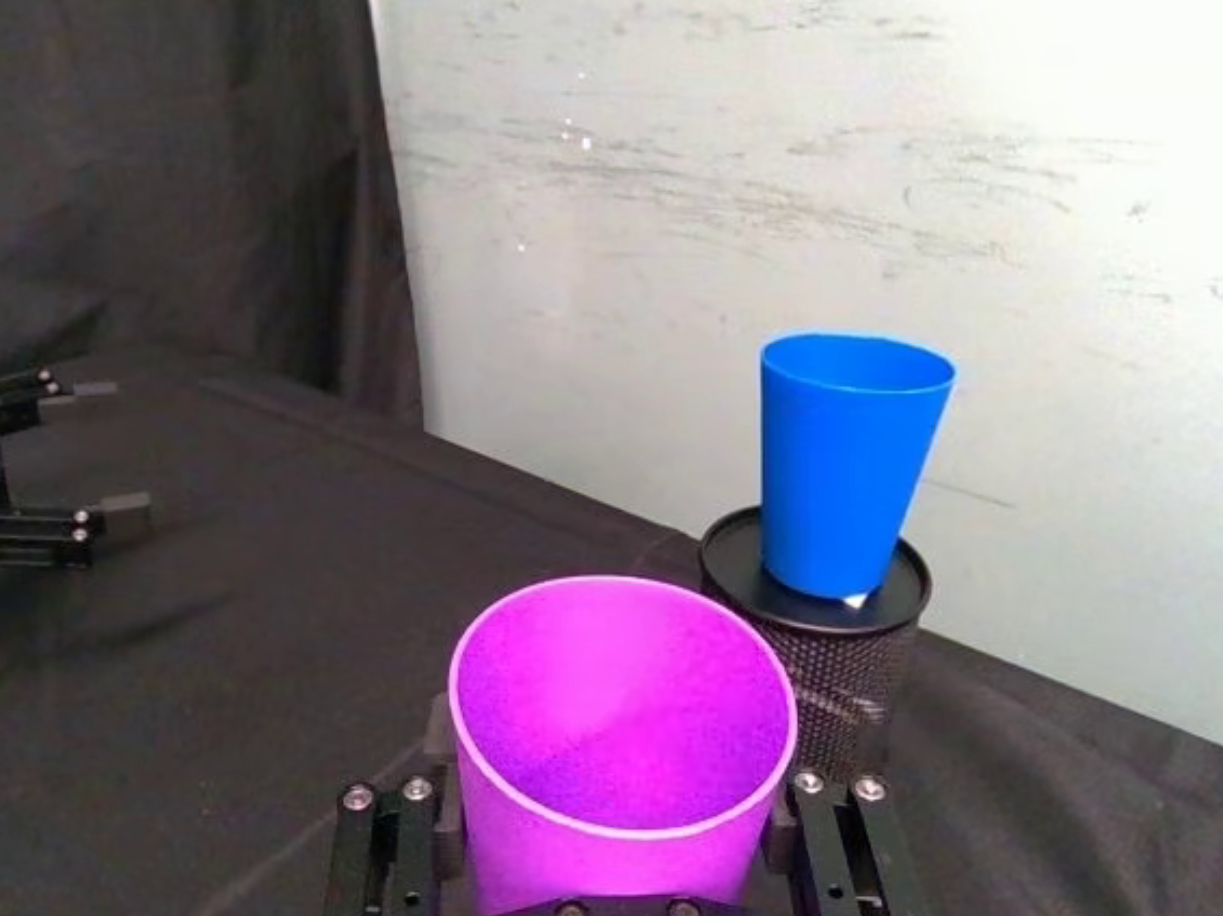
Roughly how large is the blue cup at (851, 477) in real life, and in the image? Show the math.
Real size ≈ 9.6 cm
Opposite edges: (844, 596), (860, 335)
Size in pixels = sqrt((860 - 844)^2 + (596 - 335)^2) = 261 px
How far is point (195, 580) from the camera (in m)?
0.474
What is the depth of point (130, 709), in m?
0.382
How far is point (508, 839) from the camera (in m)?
0.119
